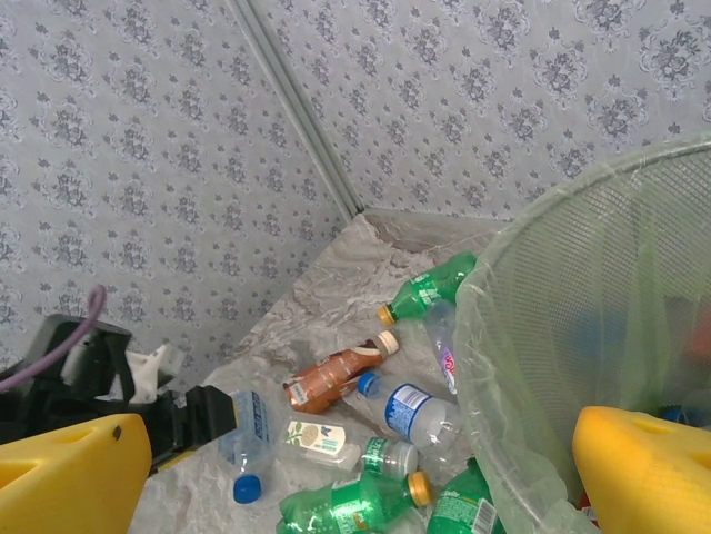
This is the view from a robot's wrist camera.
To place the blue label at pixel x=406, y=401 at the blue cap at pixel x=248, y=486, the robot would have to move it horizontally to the left in the image.
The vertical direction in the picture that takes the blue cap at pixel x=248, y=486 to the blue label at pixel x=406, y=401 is up.
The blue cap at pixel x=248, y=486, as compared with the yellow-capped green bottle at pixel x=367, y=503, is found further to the left in the image.
